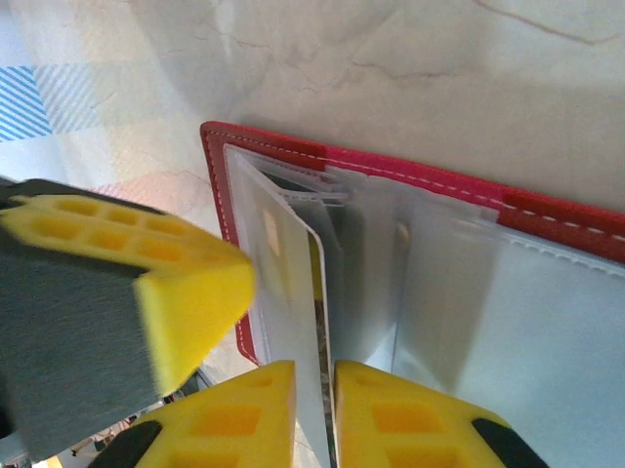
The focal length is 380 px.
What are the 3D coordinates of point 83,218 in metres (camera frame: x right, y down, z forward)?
(-0.059, -0.004, 0.100)

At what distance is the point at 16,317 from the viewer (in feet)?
0.257

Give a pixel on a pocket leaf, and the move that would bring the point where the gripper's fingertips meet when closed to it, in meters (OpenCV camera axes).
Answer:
[283,283], offset (-0.008, -0.022, 0.010)

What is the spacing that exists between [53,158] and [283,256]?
533mm

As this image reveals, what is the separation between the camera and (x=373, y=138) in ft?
0.279

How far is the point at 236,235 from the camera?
0.456 ft

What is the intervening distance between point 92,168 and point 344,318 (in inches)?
13.02

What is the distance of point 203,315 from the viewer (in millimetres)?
99

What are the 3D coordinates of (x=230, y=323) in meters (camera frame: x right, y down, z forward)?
(-0.022, 0.025, 0.110)

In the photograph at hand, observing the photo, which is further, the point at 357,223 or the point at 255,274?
the point at 255,274

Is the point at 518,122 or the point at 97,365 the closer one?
the point at 518,122

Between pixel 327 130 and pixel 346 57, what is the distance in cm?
1.8

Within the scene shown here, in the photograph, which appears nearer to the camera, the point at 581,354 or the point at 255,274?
the point at 581,354

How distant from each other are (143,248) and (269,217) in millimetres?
33

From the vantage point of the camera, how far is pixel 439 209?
0.074m

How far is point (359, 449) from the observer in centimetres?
5.6

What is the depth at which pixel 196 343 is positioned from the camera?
3.91 inches

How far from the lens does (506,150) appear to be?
64 mm
